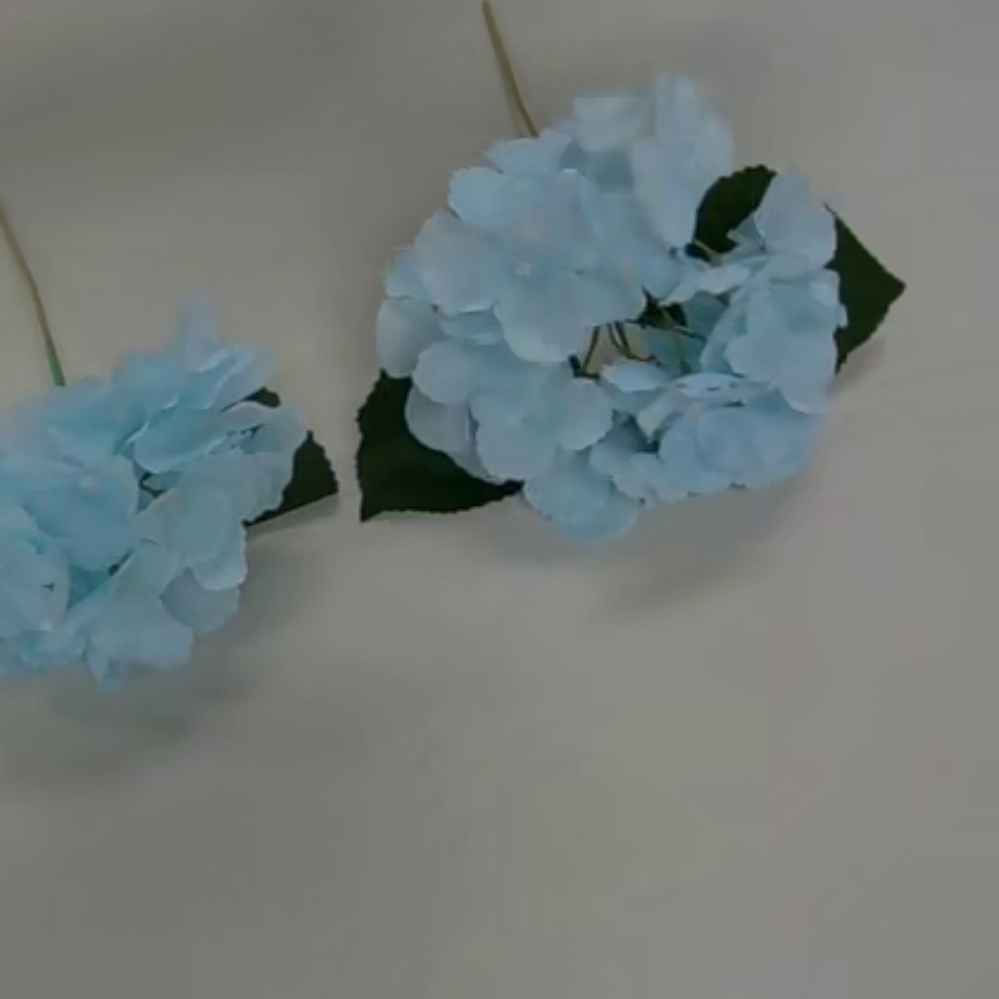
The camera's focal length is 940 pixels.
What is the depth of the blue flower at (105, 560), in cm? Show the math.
Real size ~ 9.7 cm
Opposite edges: (31, 402), (155, 667)
Apparent size = sqrt((155 - 31)**2 + (667 - 402)**2) = 293 px
Distance from the camera = focal length * real size / apparent size = 940 * 9.7 / 293 = 31.1 cm
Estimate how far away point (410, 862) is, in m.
0.336
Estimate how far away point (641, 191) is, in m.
0.290
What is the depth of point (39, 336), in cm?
41.8
